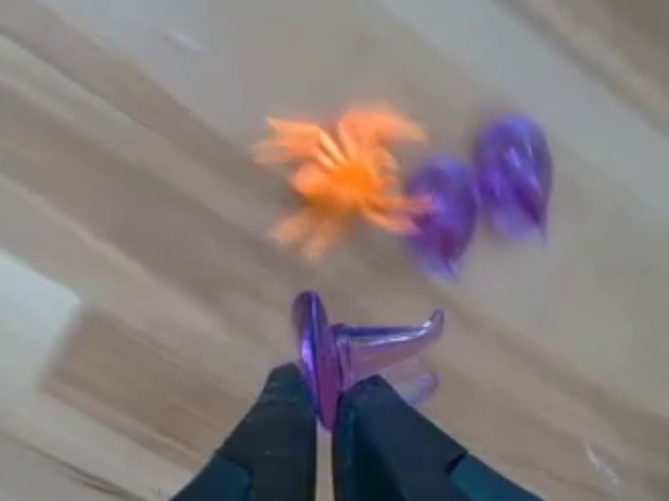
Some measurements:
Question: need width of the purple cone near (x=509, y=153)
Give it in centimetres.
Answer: 1.4 centimetres.

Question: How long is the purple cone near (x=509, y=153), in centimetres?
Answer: 2.5 centimetres.

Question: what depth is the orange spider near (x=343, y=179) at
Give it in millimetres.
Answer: 130 millimetres.

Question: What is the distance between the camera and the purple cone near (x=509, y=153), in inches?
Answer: 5.0 inches.

